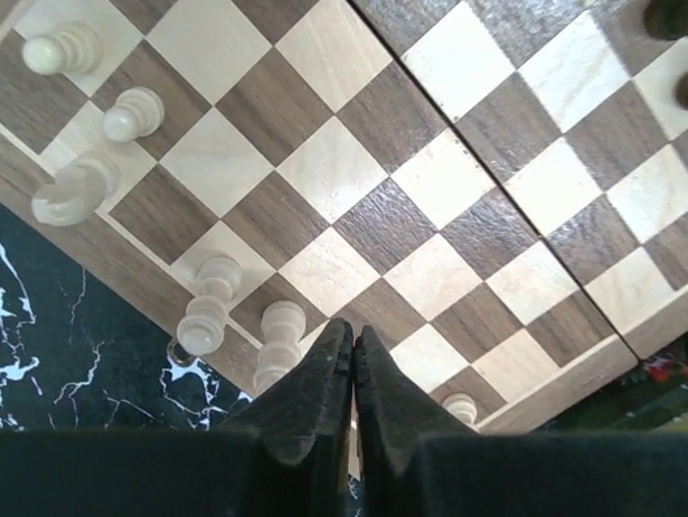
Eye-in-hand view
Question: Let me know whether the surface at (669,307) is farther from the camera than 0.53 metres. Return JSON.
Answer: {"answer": false}

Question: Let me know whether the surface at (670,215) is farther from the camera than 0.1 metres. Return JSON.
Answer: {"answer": true}

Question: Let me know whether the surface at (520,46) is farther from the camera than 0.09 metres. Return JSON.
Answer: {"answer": true}

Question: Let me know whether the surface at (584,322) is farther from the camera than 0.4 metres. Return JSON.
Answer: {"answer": false}

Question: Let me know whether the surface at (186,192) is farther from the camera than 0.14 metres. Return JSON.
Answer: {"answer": true}

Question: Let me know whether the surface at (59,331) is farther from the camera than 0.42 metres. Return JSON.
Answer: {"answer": false}

